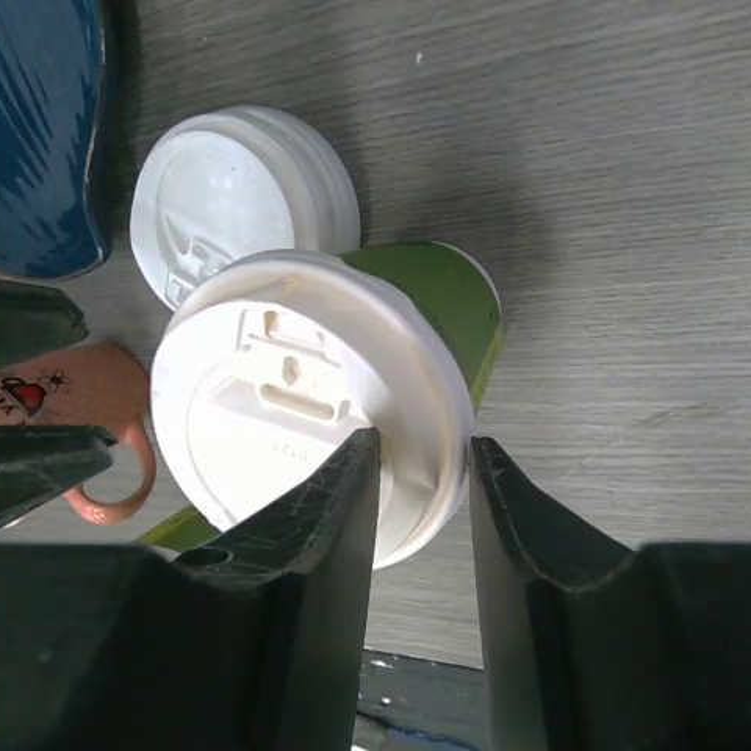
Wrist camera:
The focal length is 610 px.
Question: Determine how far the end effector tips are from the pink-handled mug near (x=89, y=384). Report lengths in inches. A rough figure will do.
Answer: 8

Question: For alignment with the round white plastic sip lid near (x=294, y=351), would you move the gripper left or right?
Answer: left

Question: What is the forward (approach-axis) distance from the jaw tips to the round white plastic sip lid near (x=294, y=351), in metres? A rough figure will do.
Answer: 0.01

